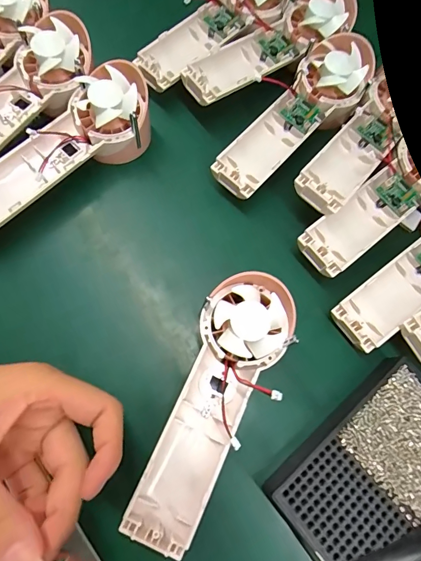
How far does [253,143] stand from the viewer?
307 millimetres

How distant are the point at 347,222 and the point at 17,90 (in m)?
0.293

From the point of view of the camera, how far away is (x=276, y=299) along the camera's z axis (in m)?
0.242

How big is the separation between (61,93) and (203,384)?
260 mm

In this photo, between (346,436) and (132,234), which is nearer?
(346,436)

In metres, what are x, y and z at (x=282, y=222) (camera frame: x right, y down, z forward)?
(0.063, -0.050, 0.311)

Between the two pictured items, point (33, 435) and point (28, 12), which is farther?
point (28, 12)

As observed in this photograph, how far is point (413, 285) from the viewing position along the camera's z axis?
28.7 cm

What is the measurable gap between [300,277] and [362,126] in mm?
140

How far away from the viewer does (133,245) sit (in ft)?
0.967

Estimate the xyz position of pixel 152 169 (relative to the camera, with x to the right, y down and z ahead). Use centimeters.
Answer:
(-5.1, -10.0, 32.1)

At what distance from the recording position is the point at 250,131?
1.001 feet

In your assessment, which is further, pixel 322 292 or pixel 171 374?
pixel 322 292

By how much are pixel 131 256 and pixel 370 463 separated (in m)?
0.230

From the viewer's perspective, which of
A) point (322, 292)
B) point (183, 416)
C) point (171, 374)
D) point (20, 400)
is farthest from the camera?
point (322, 292)

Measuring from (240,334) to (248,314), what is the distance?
0.048ft

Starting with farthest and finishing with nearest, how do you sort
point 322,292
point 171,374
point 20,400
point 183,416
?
point 322,292, point 171,374, point 183,416, point 20,400

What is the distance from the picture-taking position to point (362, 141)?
30.7 cm

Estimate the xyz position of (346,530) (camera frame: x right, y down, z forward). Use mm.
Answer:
(88, 163, 235)

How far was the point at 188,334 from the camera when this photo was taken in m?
0.276

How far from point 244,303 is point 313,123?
0.577 feet

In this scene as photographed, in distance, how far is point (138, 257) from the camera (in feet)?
0.960

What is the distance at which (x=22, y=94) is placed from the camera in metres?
0.299
